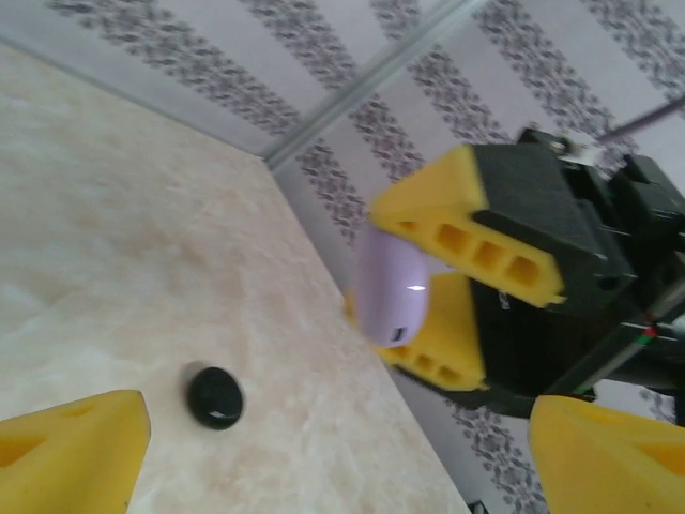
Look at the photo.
Is the lilac round charging case more than 5 cm in width? (Y/N)
N

Tell me the distance from the viewpoint to the lilac round charging case. Give it in cm. Tell me briefly.
13.4 cm from the camera.

If you measured the lilac round charging case with a tape, what would you get along its longest side (cm)? Tell me briefly.
It's 3.8 cm long.

